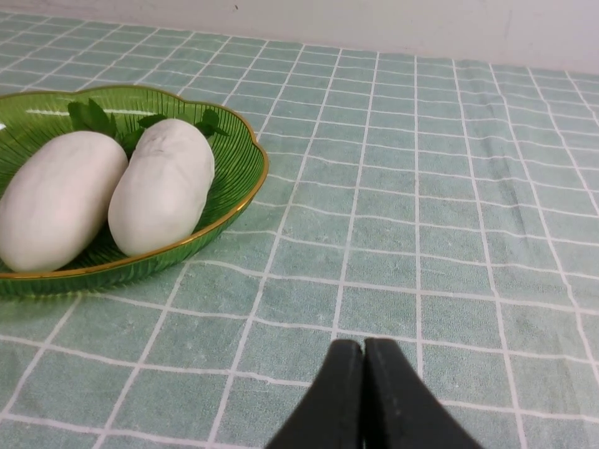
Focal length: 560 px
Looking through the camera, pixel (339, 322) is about 32.8 cm away.
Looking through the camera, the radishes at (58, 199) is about 34.8 cm away.
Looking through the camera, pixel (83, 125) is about 46.3 cm away.
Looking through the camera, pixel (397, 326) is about 32.7 cm away.
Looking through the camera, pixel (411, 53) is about 72.8 cm away.
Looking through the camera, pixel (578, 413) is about 27.9 cm away.
